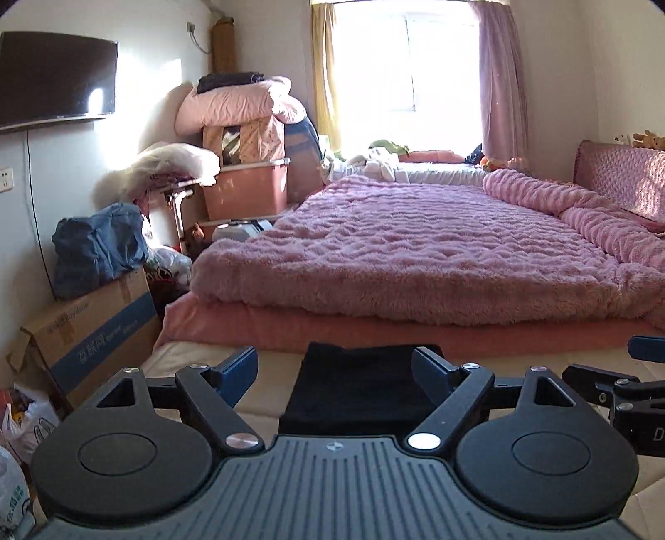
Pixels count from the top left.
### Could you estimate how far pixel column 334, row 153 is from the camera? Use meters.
2.255 m

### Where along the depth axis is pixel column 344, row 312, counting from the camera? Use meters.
0.576 m

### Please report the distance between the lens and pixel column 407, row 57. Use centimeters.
198.8 cm

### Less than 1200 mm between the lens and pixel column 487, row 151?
no

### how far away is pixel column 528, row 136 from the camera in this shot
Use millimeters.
1869 mm

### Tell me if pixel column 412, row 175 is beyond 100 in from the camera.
no

